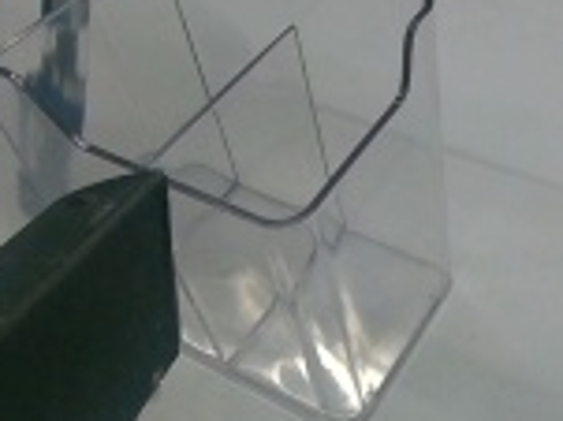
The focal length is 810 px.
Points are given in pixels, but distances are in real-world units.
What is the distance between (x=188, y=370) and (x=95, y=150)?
0.288 ft

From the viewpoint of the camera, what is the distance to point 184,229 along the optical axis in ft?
0.585

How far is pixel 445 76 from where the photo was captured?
0.300 meters

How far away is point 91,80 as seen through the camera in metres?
0.226

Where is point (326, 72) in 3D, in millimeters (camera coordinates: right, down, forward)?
(12, -35, 206)

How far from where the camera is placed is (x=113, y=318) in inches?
3.27

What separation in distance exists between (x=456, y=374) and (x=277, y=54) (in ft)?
0.323

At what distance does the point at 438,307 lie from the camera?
23.6 centimetres

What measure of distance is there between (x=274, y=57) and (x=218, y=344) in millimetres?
80

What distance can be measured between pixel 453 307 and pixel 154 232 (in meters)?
0.159

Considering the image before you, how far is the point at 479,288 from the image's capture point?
0.776ft

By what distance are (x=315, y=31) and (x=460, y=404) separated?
0.105 m

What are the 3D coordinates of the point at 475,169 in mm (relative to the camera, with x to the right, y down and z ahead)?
(66, -14, 267)

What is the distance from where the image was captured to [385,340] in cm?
22.0

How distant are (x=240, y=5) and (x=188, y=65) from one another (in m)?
0.036

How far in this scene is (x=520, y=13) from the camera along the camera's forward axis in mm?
317

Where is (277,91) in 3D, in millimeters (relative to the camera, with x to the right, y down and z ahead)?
(0, -31, 213)

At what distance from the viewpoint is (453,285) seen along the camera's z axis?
0.787 feet
